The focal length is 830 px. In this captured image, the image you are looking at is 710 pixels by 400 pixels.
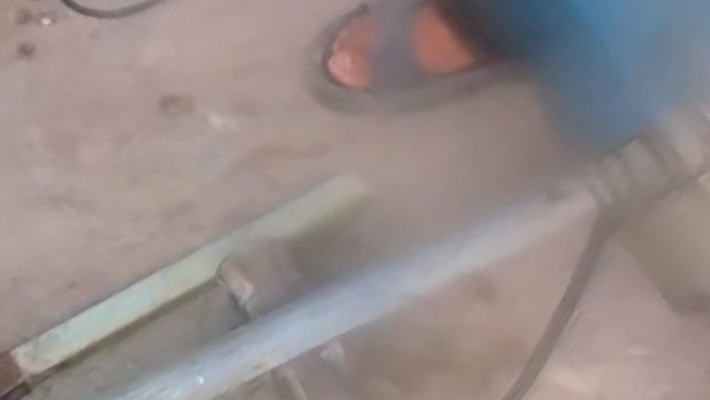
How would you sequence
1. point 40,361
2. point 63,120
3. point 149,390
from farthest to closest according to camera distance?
point 63,120, point 40,361, point 149,390

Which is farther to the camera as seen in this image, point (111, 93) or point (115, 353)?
point (111, 93)

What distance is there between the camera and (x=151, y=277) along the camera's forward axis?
613 mm

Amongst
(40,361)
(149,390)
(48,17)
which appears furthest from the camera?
(48,17)

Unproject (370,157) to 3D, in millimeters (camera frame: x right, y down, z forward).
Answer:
(13, -36, 695)

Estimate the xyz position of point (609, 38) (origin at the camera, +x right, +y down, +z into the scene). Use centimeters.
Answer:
(6.4, -4.0, 20.5)

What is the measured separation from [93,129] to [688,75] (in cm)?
60.4

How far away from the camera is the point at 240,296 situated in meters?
0.571

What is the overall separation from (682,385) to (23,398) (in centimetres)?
46.3

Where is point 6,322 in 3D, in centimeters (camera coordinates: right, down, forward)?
(-25.4, 8.9, 61.0)

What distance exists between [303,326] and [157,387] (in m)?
0.095

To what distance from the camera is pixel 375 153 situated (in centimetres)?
69.7

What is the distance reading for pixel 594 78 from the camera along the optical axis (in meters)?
0.210

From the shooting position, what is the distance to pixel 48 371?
1.914 feet

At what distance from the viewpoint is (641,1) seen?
20.3 cm

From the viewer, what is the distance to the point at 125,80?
0.752 m

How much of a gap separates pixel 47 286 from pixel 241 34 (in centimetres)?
29.7

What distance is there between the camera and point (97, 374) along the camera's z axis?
59.4cm

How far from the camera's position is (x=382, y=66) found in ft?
2.318

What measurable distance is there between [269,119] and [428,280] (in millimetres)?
251

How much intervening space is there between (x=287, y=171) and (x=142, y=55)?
196 mm

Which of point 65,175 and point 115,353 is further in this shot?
point 65,175

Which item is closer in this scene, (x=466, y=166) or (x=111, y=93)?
(x=466, y=166)
